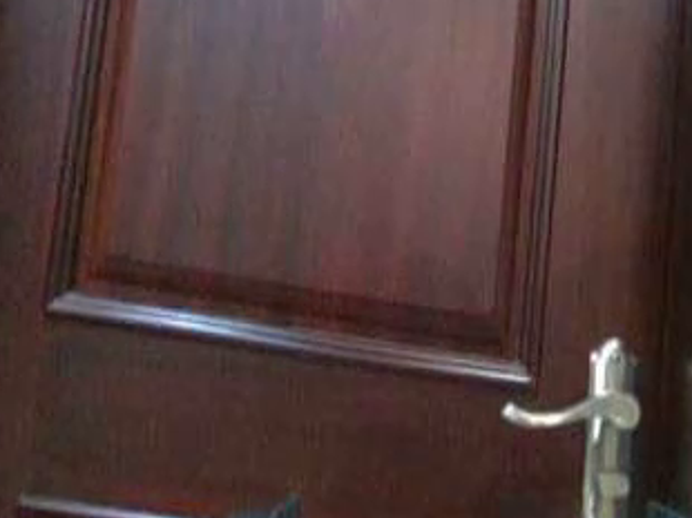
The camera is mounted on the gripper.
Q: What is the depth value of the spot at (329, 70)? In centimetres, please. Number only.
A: 69
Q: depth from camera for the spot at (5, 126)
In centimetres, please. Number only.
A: 71
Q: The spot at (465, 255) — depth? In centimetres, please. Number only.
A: 66
